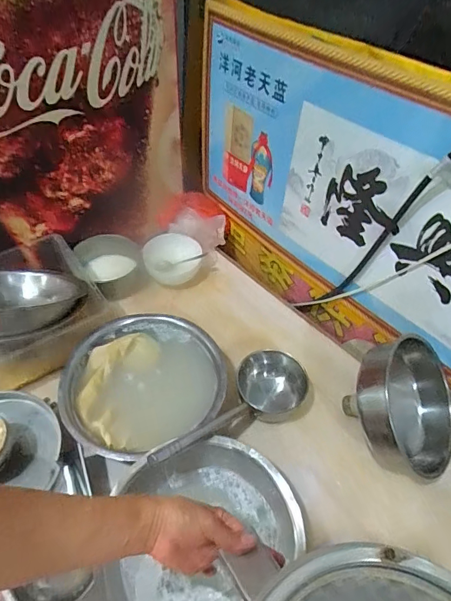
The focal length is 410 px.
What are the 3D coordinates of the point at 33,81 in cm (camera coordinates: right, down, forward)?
(-37.3, -42.5, 79.6)

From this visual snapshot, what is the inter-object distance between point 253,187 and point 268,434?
0.613 meters

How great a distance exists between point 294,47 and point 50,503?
0.856 meters

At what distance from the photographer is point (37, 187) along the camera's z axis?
2.981 ft

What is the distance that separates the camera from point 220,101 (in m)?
1.084

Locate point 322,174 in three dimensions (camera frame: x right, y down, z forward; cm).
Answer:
(20.5, -26.7, 86.7)

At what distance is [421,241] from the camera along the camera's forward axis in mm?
765

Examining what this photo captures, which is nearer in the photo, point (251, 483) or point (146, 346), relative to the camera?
point (251, 483)

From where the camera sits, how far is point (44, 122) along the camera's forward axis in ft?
2.770

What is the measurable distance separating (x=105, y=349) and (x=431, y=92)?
2.492 ft

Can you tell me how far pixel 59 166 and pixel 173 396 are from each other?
566 millimetres

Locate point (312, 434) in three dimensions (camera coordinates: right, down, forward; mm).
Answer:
(181, 278, 848)

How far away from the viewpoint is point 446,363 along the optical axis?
845 millimetres

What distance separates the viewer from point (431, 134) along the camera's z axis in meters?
0.703

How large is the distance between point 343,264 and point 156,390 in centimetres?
49.6

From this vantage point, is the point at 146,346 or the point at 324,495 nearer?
the point at 324,495

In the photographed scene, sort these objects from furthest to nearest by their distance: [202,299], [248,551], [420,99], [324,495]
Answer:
[202,299] → [324,495] → [420,99] → [248,551]

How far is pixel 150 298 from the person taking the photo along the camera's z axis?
1.045 meters

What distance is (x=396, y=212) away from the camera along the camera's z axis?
782 mm

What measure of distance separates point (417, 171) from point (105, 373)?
2.294 feet

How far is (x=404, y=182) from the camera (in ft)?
2.465

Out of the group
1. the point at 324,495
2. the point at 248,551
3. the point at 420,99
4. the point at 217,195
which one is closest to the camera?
the point at 248,551

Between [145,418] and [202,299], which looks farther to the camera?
[202,299]
